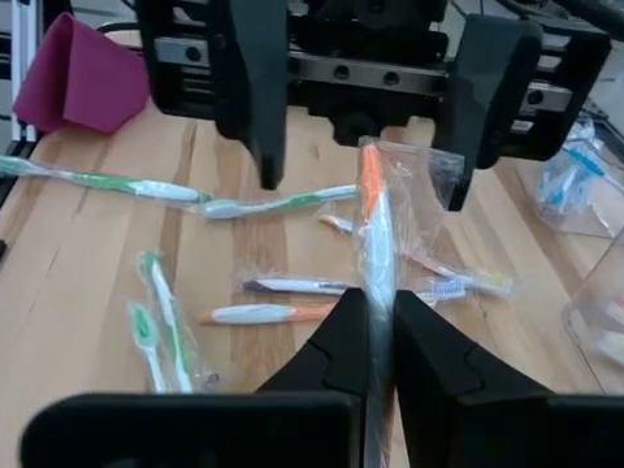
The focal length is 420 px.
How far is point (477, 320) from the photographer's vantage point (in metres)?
0.348

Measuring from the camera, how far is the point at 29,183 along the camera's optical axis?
383mm

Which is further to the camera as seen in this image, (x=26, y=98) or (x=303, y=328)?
(x=26, y=98)

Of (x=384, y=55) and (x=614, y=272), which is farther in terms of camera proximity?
(x=614, y=272)

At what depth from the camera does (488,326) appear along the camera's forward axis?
34.4 centimetres

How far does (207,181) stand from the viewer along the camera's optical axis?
0.418 metres

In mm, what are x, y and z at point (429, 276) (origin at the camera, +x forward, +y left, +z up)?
(370, -105, -38)

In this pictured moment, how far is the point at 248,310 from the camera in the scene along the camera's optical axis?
12.48 inches

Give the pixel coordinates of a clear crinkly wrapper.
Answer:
(375, 226)

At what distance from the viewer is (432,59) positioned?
171mm

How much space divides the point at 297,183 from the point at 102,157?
7.43 inches

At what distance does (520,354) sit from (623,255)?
0.108 m

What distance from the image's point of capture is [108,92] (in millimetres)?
434

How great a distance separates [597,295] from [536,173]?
21.6 cm

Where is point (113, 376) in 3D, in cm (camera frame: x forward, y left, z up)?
(27.8, 12.6, -9.1)

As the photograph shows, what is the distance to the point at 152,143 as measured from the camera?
44.5 centimetres

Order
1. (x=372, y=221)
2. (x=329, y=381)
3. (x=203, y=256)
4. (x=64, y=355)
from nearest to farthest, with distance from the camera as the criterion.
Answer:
1. (x=329, y=381)
2. (x=372, y=221)
3. (x=64, y=355)
4. (x=203, y=256)

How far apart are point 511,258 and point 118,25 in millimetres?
574
